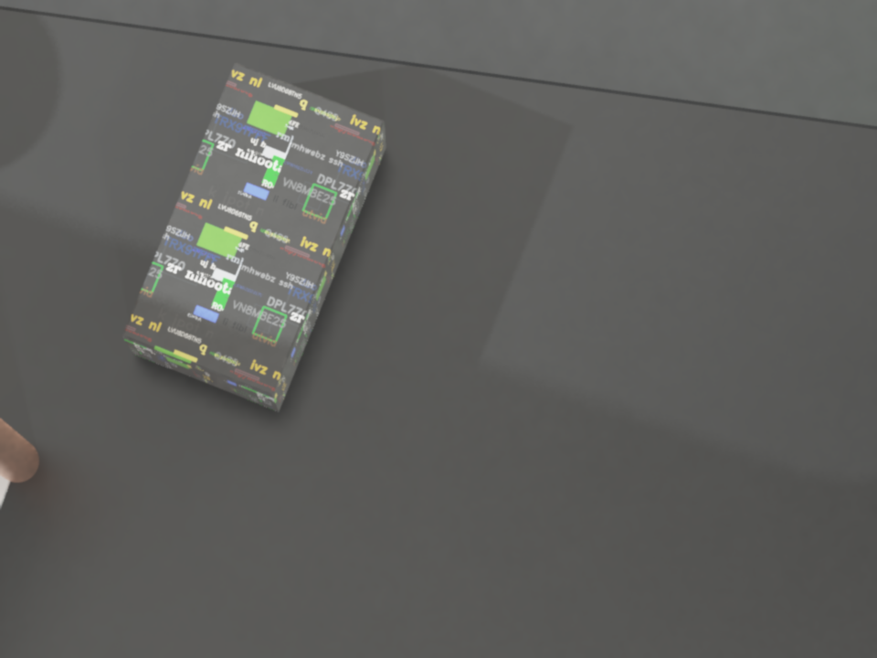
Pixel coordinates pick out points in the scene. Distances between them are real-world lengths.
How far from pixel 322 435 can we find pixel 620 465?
13.4cm

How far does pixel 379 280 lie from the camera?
5.338ft

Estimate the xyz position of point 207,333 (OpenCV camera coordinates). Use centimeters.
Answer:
(-9.9, 0.2, 155.4)

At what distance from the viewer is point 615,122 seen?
1.636m

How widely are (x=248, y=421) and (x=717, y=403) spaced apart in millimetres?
210

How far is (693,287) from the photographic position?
1627mm

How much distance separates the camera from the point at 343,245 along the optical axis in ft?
5.279

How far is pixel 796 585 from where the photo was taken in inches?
63.43

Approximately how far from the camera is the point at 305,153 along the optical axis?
61.58 inches

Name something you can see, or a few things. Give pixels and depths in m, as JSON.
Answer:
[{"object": "box", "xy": [256, 237], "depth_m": 1.560}]

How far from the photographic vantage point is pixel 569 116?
1636mm

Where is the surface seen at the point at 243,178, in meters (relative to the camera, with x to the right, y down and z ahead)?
(-0.084, -0.065, 1.563)

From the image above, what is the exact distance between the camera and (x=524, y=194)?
163.2 centimetres

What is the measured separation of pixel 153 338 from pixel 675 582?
25.8 centimetres

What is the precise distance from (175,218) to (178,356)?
0.060 metres
